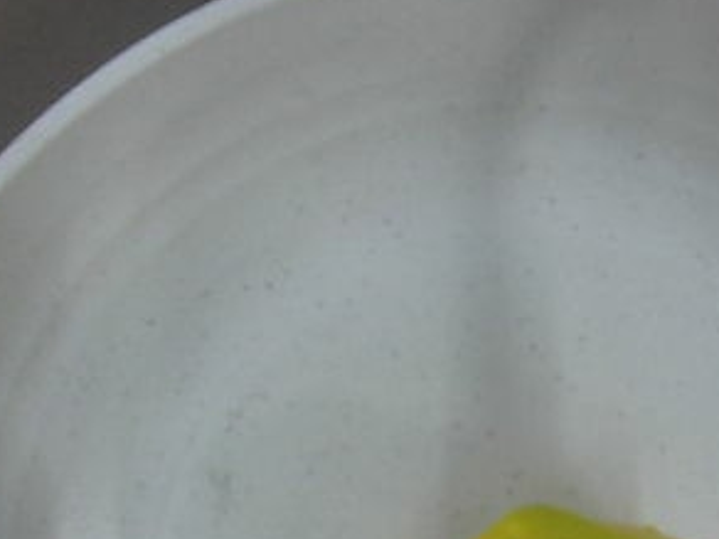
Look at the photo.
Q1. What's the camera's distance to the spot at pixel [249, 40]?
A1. 0.166 meters

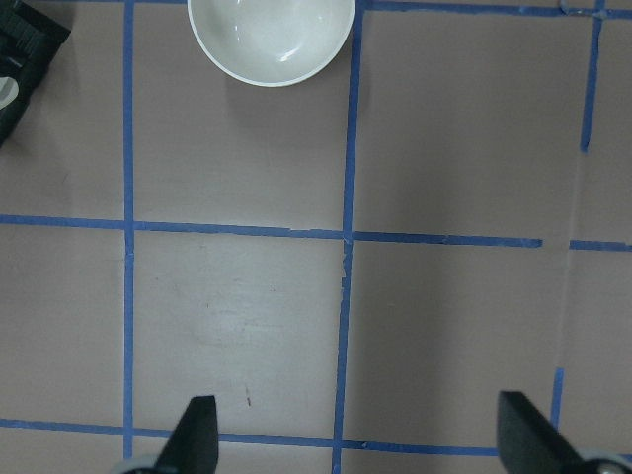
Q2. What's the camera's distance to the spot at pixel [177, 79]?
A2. 0.486 meters

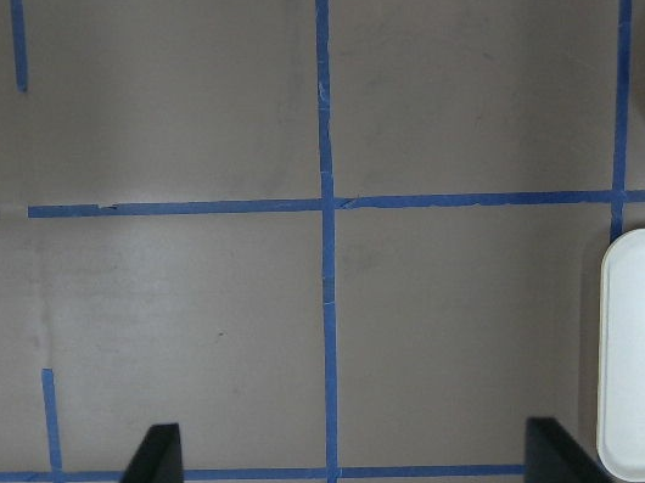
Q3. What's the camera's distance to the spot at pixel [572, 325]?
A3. 0.492 meters

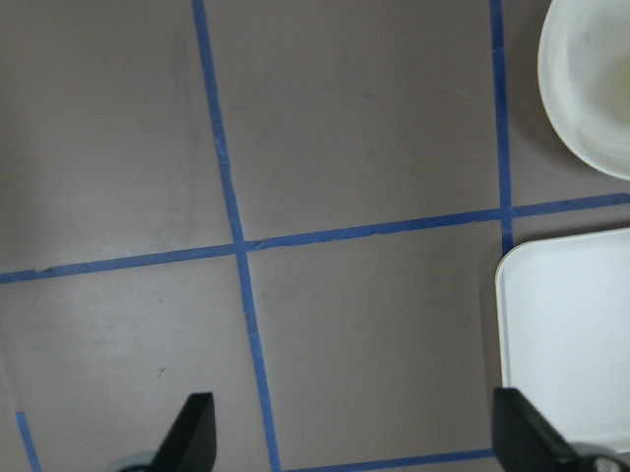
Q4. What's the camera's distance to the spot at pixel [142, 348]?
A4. 0.440 meters

